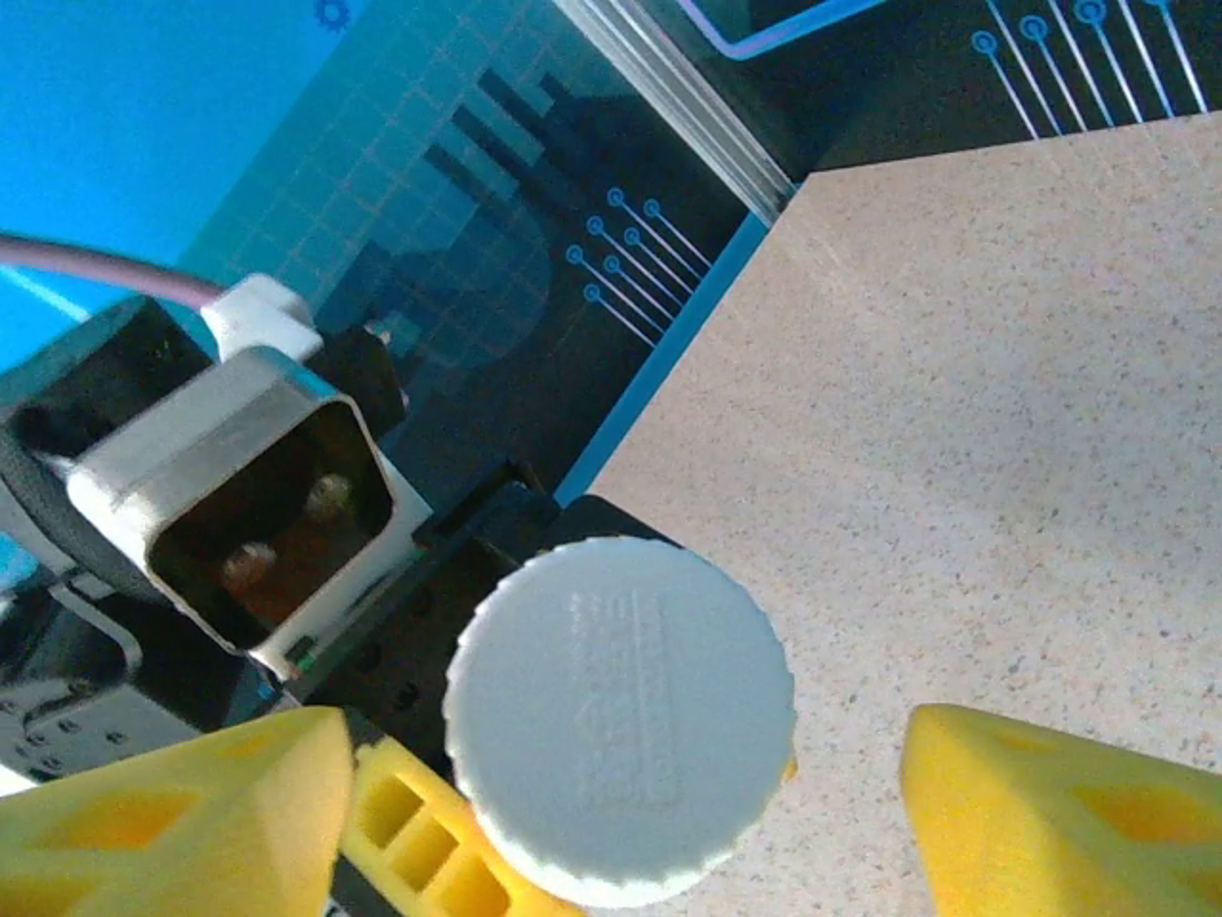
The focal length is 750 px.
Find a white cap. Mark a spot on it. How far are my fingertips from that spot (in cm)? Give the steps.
Where the fingertips would meet: pixel (624, 744), depth: about 9.3 cm
White cap: pixel (617, 707), depth: about 8.8 cm
Ahead = object depth - fingertip depth = 8.8 - 9.3 = -0.5 cm
Right of the fingertips: about -0.1 cm
Down from the fingertips: about -0.6 cm
Total distance = sqrt(ahead^2 + right^2 + down^2) = sqrt((-0.5)^2 + (-0.1)^2 + (-0.6)^2) = 0.8 cm
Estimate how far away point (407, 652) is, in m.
0.17
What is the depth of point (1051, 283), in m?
0.46
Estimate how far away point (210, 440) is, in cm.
11.9
